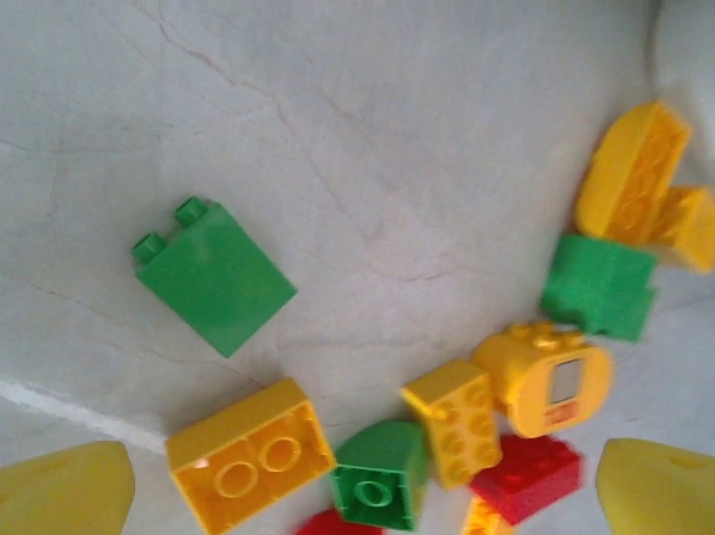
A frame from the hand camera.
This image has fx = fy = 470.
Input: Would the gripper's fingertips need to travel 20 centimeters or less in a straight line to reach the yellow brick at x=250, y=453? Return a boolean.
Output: True
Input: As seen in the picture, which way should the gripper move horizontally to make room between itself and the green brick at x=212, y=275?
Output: Right.
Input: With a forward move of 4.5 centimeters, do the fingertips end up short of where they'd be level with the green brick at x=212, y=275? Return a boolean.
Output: True
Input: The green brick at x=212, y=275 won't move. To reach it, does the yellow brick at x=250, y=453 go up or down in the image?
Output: Up.
